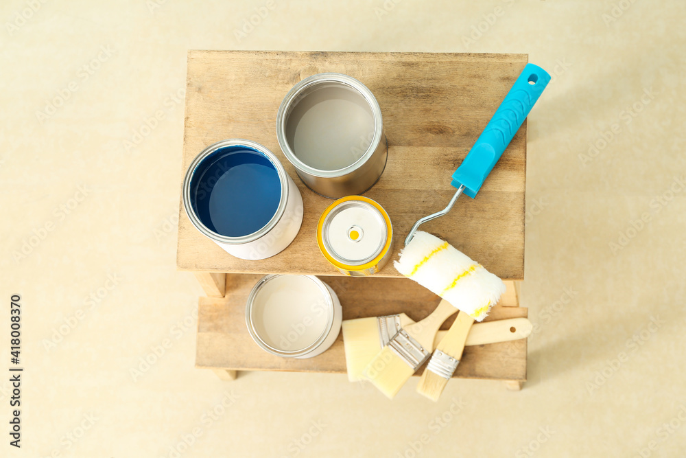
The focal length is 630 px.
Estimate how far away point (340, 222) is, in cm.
58.8
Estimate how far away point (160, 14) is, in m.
1.050
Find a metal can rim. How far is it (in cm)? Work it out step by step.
Position in the image: (306, 86)
Edge pixels: (279, 143), (378, 102)
Size in the image = √((378 - 279)² + (143 - 102)²) = 107 px
Actual size ≈ 9.6 cm
Distance from the camera = focal length × actual size / size in the image = 630 × 9.6 / 107 = 56.5 cm
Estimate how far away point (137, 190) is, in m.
1.016
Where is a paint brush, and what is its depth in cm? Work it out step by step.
Position in the image: (388, 325)
Edge pixels: (343, 343), (531, 325)
Size in the image = √((531 - 343)² + (343 - 325)²) = 189 px
Actual size ≈ 22.7 cm
Distance from the camera = focal length × actual size / size in the image = 630 × 22.7 / 189 = 75.7 cm
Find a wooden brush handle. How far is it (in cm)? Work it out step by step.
Position in the image: (491, 331)
Edge pixels: (403, 325), (532, 327)
Size in the image = √((532 - 403)² + (327 - 325)²) = 129 px
Actual size ≈ 15.4 cm
Distance from the camera = focal length × actual size / size in the image = 630 × 15.4 / 129 = 75.2 cm
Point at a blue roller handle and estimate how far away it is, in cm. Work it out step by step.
Position in the image: (500, 130)
Edge pixels: (463, 191), (541, 68)
Size in the image = √((541 - 463)² + (191 - 68)²) = 146 px
Actual size ≈ 14.1 cm
Distance from the camera = focal length × actual size / size in the image = 630 × 14.1 / 146 = 60.8 cm
